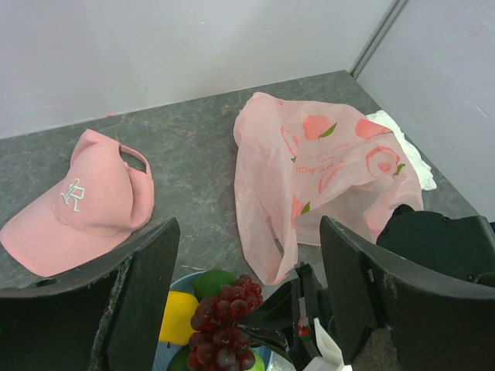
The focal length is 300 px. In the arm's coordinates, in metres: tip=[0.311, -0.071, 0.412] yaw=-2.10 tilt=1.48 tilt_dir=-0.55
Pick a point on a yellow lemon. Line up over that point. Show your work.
Yellow lemon: at (175, 331)
Going straight down, the gripper lands at: (204, 317)
Gap right in the picture: about -0.029 m
Gap up in the picture: about 0.000 m
Picture right, in the arm's axes = (cos(yaw), sin(yaw)) = (cos(-2.10), sin(-2.10)) = (-0.505, -0.863)
Picture up, in the arm's axes = (-sin(yaw), cos(yaw)) = (0.863, -0.505)
Move = gap right * picture right + gap up * picture up = -0.029 * (-0.505, -0.863) + 0.000 * (0.863, -0.505) = (0.015, 0.025) m
Goal = tip + move = (0.311, -0.071) + (0.015, 0.025) = (0.326, -0.046) m
Distance to move = sqrt(0.015^2 + 0.025^2) = 0.029 m
Lined up before moving (within 0.02 m)? 0.029 >= 0.02, so no
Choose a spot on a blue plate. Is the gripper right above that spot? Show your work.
Blue plate: at (164, 355)
Going straight down, the gripper lands at: (204, 317)
Gap right in the picture: about -0.042 m
Gap up in the picture: about -0.026 m
Picture right, in the arm's axes = (cos(yaw), sin(yaw)) = (cos(-2.10), sin(-2.10)) = (-0.505, -0.863)
Picture up, in the arm's axes = (-sin(yaw), cos(yaw)) = (0.863, -0.505)
Move = gap right * picture right + gap up * picture up = -0.042 * (-0.505, -0.863) + (-0.026) * (0.863, -0.505) = (-0.001, 0.049) m
Goal = tip + move = (0.311, -0.071) + (-0.001, 0.049) = (0.310, -0.022) m
Distance to move = sqrt((-0.001)^2 + 0.049^2) = 0.049 m
Lined up (within 0.02 m)? 0.049 >= 0.02, so no
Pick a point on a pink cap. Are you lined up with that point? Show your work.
Pink cap: at (90, 212)
Going straight down, the gripper lands at: (204, 317)
Gap right in the picture: about -0.180 m
Gap up in the picture: about 0.161 m
Picture right, in the arm's axes = (cos(yaw), sin(yaw)) = (cos(-2.10), sin(-2.10)) = (-0.505, -0.863)
Picture up, in the arm's axes = (-sin(yaw), cos(yaw)) = (0.863, -0.505)
Move = gap right * picture right + gap up * picture up = -0.180 * (-0.505, -0.863) + 0.161 * (0.863, -0.505) = (0.230, 0.074) m
Goal = tip + move = (0.311, -0.071) + (0.230, 0.074) = (0.541, 0.003) m
Distance to move = sqrt(0.230^2 + 0.074^2) = 0.242 m
Lined up (within 0.02 m)? 0.242 >= 0.02, so no
